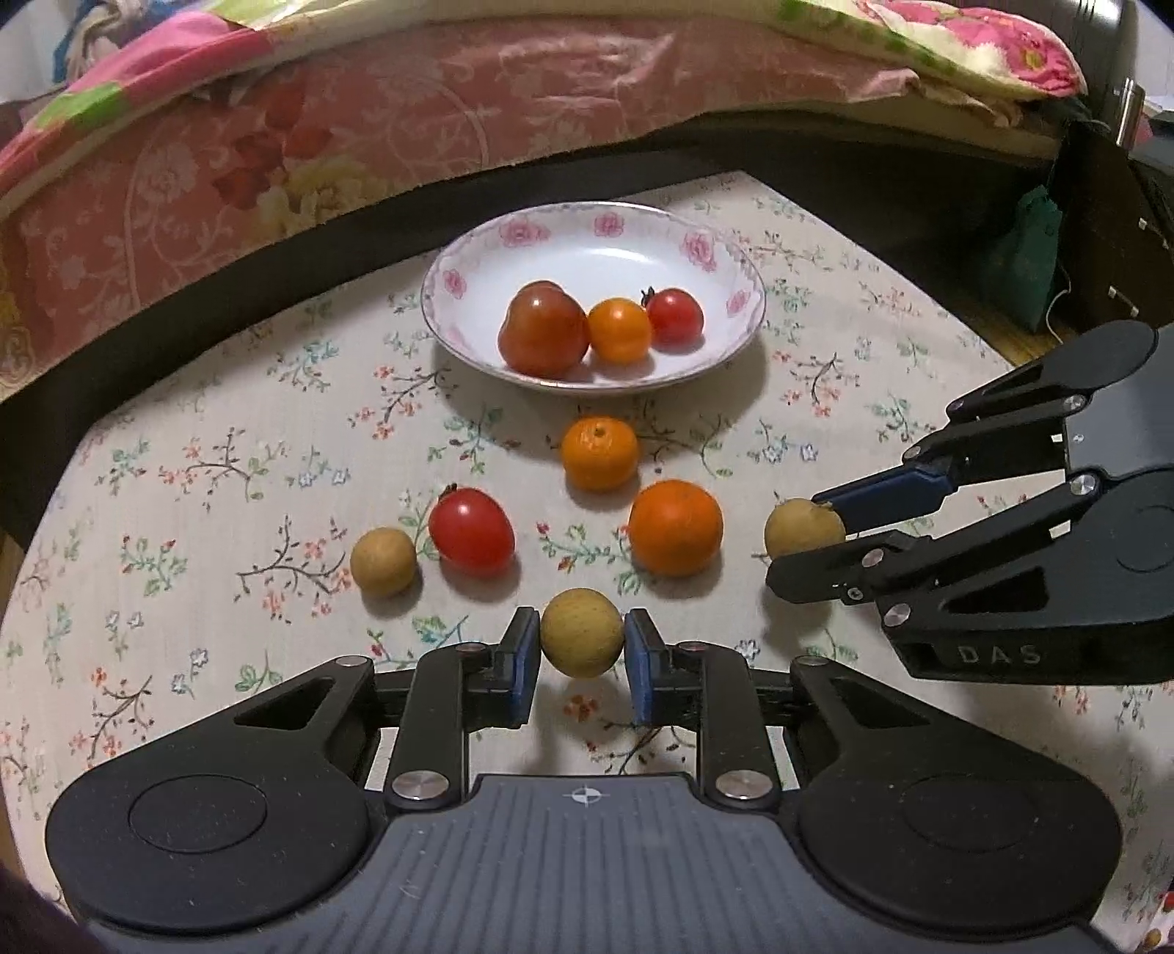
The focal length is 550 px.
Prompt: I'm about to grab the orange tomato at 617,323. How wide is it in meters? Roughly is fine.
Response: Approximately 0.03 meters

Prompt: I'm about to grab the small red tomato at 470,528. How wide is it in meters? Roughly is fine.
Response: Approximately 0.03 meters

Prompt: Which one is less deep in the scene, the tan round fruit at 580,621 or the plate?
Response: The tan round fruit

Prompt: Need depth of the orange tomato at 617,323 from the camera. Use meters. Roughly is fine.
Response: Approximately 0.25 meters

